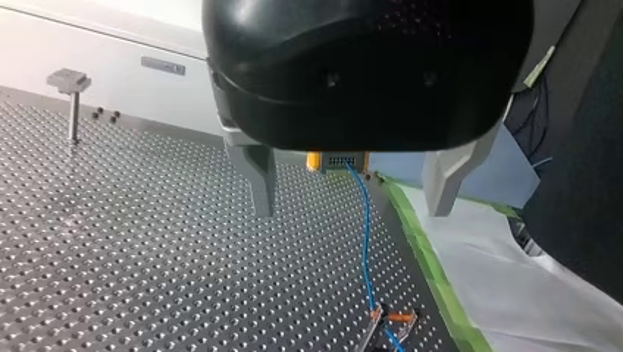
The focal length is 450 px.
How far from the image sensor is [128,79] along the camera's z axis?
1.236m

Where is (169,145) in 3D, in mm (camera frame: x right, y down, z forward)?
(-259, -78, 787)

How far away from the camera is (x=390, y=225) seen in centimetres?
77.4

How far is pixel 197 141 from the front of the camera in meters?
0.838

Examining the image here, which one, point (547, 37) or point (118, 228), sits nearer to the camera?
point (118, 228)

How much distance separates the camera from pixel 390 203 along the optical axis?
0.856m

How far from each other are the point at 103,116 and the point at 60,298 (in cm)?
46.6

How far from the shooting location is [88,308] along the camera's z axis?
0.431 meters

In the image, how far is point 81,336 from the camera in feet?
1.324

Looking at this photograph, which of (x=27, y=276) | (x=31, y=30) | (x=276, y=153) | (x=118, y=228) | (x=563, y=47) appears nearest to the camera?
(x=27, y=276)

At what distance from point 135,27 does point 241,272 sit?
1.004 meters

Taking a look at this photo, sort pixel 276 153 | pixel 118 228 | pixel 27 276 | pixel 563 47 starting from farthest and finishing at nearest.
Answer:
pixel 563 47 > pixel 276 153 > pixel 118 228 > pixel 27 276

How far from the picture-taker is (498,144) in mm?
1300

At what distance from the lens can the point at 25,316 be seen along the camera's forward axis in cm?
40.2

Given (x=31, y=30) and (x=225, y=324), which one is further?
(x=31, y=30)

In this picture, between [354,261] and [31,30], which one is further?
[31,30]

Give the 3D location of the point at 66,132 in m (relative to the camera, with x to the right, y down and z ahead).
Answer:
(-0.400, -0.092, 0.718)

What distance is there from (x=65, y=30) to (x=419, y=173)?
3.237 feet

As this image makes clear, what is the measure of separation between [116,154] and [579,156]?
2.766ft

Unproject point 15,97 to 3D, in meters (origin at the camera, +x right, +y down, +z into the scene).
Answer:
(-0.520, -0.160, 0.771)

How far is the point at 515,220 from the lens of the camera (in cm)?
101.1

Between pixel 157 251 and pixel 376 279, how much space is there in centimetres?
29.0

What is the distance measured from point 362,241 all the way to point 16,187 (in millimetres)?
474
